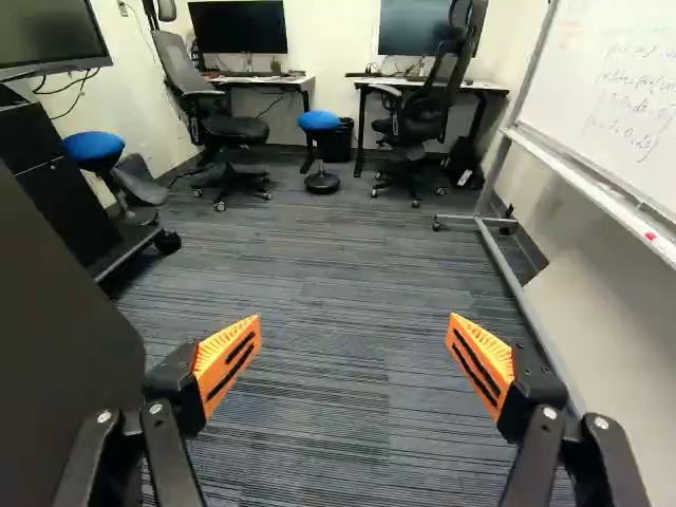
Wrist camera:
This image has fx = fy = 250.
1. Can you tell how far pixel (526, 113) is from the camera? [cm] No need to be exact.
approx. 124 cm
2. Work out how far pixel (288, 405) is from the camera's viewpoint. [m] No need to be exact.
approx. 0.91 m
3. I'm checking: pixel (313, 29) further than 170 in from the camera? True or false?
false
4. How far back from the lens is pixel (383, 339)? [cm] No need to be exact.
approx. 112 cm
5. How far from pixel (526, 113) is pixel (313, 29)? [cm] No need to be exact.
approx. 212 cm
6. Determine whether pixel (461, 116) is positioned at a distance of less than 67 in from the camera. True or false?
false
